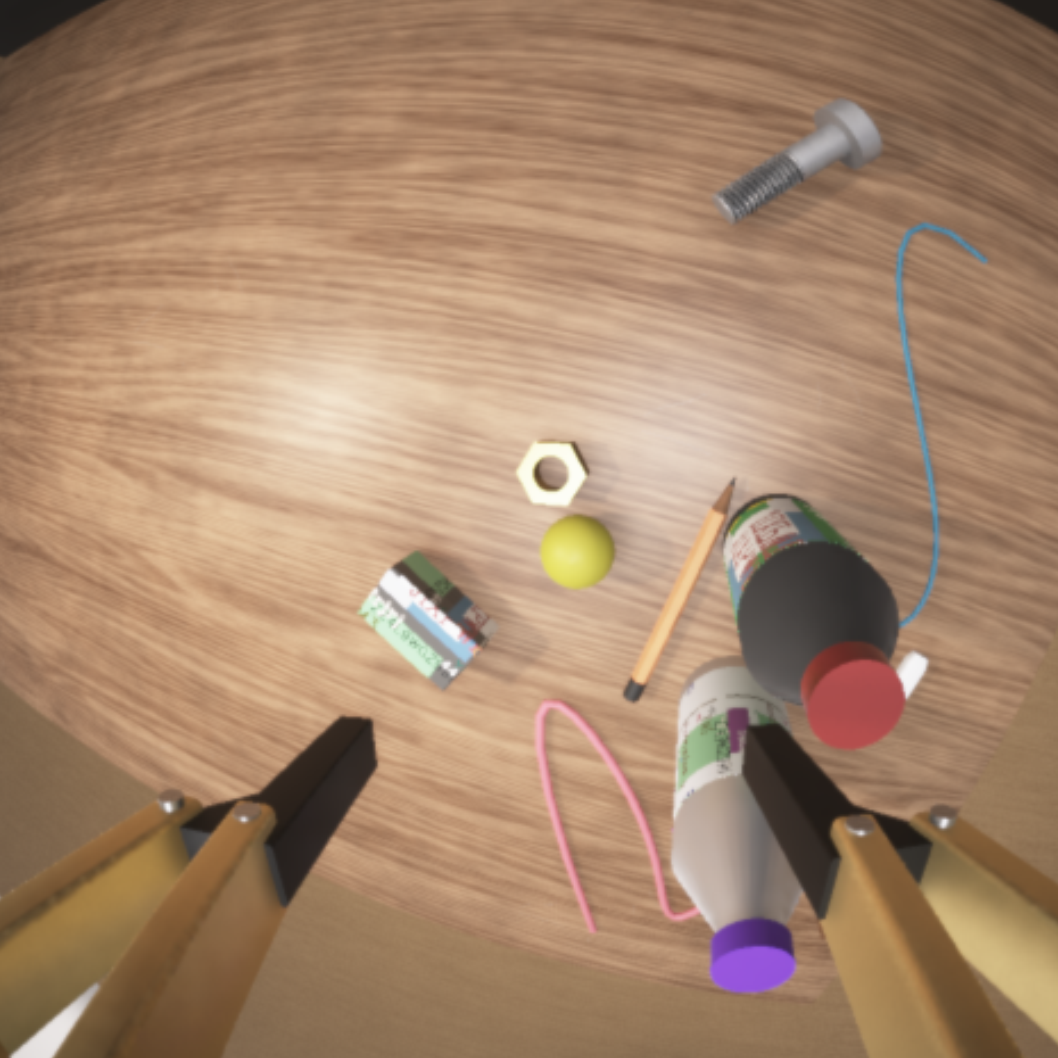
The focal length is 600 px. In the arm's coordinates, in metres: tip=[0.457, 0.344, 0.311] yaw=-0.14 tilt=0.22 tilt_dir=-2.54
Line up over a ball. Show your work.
Ball: at (576, 551)
Going straight down, the gripper lands at: (639, 519)
Gap right in the picture ≈ -0.028 m
Gap up in the picture ≈ -0.009 m
Picture right, in the arm's axes = (cos(yaw), sin(yaw)) = (cos(-0.14), sin(-0.14)) = (0.990, -0.140)
Picture up, in the arm's axes = (-sin(yaw), cos(yaw)) = (0.140, 0.990)
Move = gap right · picture right + gap up · picture up = -0.028 · (0.990, -0.140) + (-0.009) · (0.140, 0.990) = (-0.029, -0.005) m
Target = tip + move = (0.457, 0.344) + (-0.029, -0.005) = (0.428, 0.339) m
Distance to move = √((-0.029)² + (-0.005)²) = 0.029 m
Lined up before the move (within 0.02 m)? 0.029 ≥ 0.02, so no
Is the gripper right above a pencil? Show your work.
Pencil: at (679, 594)
Going straight down, the gripper lands at: (639, 519)
Gap right in the picture ≈ 0.025 m
Gap up in the picture ≈ -0.039 m
Picture right, in the arm's axes = (cos(yaw), sin(yaw)) = (cos(-0.14), sin(-0.14)) = (0.990, -0.140)
Picture up, in the arm's axes = (-sin(yaw), cos(yaw)) = (0.140, 0.990)
Move = gap right · picture right + gap up · picture up = 0.025 · (0.990, -0.140) + (-0.039) · (0.140, 0.990) = (0.019, -0.042) m
Target = tip + move = (0.457, 0.344) + (0.019, -0.042) = (0.476, 0.302) m
Distance to move = √(0.019² + (-0.042)²) = 0.046 m
Lined up (within 0.02 m)? 0.046 ≥ 0.02, so no
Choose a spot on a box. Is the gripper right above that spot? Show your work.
Box: at (428, 620)
Going straight down, the gripper lands at: (639, 519)
Gap right in the picture ≈ -0.113 m
Gap up in the picture ≈ -0.055 m
Picture right, in the arm's axes = (cos(yaw), sin(yaw)) = (cos(-0.14), sin(-0.14)) = (0.990, -0.140)
Picture up, in the arm's axes = (-sin(yaw), cos(yaw)) = (0.140, 0.990)
Move = gap right · picture right + gap up · picture up = -0.113 · (0.990, -0.140) + (-0.055) · (0.140, 0.990) = (-0.120, -0.039) m
Target = tip + move = (0.457, 0.344) + (-0.120, -0.039) = (0.337, 0.305) m
Distance to move = √((-0.120)² + (-0.039)²) = 0.126 m
Lined up (within 0.02 m)? 0.126 ≥ 0.02, so no
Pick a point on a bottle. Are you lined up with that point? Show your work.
Bottle: at (813, 620)
Going straight down, the gripper lands at: (639, 519)
Gap right in the picture ≈ 0.067 m
Gap up in the picture ≈ 0.004 m
Picture right, in the arm's axes = (cos(yaw), sin(yaw)) = (cos(-0.14), sin(-0.14)) = (0.990, -0.140)
Picture up, in the arm's axes = (-sin(yaw), cos(yaw)) = (0.140, 0.990)
Move = gap right · picture right + gap up · picture up = 0.067 · (0.990, -0.140) + 0.004 · (0.140, 0.990) = (0.067, -0.005) m
Target = tip + move = (0.457, 0.344) + (0.067, -0.005) = (0.524, 0.339) m
Distance to move = √(0.067² + (-0.005)²) = 0.067 m
Lined up (within 0.02 m)? 0.067 ≥ 0.02, so no
